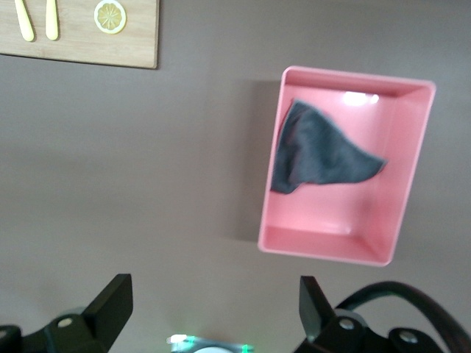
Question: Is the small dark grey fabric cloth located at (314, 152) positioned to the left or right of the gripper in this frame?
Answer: For the small dark grey fabric cloth located at (314, 152), it's right.

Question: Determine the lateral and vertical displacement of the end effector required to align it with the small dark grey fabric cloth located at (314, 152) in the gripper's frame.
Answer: To center the small dark grey fabric cloth located at (314, 152) on the tool axis, the gripper moves 16.7 centimeters right and 6.2 centimeters up.

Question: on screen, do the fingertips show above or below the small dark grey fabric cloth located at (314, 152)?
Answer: In the photo, the fingertips are below the small dark grey fabric cloth located at (314, 152).

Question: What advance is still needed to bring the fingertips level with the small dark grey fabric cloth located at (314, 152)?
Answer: 40.7 centimeters in the pointing direction.

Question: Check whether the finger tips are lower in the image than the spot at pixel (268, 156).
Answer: Yes.

